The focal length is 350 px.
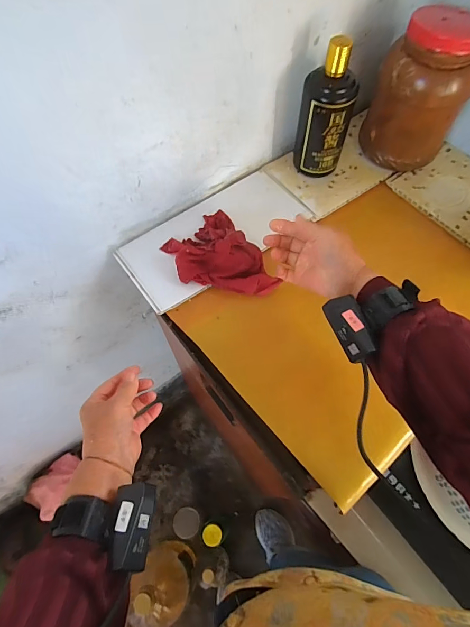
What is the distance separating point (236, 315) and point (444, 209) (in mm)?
398

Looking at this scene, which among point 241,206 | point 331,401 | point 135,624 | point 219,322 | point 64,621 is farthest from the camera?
point 135,624

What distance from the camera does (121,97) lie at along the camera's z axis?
0.407 meters

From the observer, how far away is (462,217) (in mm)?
579

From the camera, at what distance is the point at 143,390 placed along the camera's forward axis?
1.543 ft

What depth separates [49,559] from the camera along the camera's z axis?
11.48 inches

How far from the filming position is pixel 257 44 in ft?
1.523

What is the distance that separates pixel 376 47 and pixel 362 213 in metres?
0.294

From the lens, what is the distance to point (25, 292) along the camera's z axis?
0.515 meters

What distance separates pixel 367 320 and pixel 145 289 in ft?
1.043

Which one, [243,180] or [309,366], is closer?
[309,366]

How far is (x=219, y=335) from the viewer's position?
504mm

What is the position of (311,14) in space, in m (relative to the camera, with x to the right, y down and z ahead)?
(0.105, -0.407, 0.483)

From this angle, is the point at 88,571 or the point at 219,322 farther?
the point at 219,322

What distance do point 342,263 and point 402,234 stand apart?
8.97 inches

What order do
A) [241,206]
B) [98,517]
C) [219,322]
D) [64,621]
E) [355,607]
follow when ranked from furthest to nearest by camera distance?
[241,206]
[219,322]
[98,517]
[64,621]
[355,607]

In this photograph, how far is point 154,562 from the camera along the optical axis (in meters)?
1.109

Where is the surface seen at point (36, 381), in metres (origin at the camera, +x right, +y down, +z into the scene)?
(-0.385, 0.133, 0.689)

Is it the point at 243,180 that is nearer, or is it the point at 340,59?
the point at 340,59

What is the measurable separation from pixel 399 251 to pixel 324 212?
0.451ft

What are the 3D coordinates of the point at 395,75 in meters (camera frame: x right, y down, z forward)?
(0.233, -0.345, 0.511)

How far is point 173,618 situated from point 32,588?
822 millimetres

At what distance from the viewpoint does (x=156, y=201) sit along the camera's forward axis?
55.0cm
